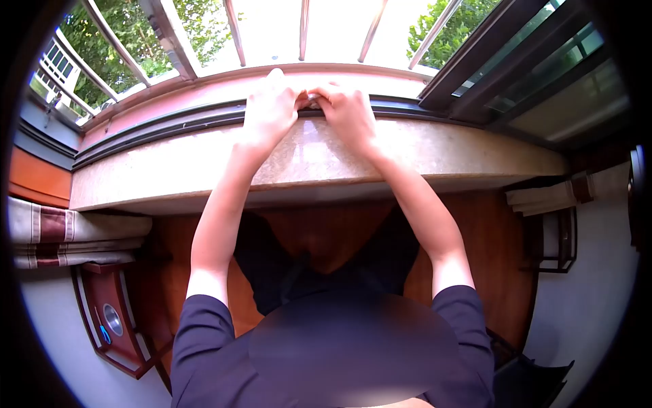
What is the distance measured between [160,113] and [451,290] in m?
0.69

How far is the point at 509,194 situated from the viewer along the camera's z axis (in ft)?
3.01

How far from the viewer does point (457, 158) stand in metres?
0.40

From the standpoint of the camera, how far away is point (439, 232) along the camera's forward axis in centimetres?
31.2

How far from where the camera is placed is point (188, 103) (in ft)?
1.16

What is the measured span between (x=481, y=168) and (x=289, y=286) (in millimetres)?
605

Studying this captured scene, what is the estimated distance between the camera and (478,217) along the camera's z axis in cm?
97.1

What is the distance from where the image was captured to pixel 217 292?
0.28 meters

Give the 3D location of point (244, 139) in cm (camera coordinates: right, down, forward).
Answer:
(-11.6, -8.6, 27.0)

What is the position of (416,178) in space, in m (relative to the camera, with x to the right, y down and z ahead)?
(0.152, -0.037, 0.330)

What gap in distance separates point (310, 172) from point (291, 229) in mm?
661

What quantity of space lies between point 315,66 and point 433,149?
12.66 inches

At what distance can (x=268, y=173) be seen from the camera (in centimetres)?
35.1

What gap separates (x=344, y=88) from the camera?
296mm

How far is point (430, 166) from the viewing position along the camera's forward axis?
1.279ft

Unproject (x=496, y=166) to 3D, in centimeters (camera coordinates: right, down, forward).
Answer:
(46.3, -9.1, 42.1)

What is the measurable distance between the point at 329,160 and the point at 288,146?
7.8cm
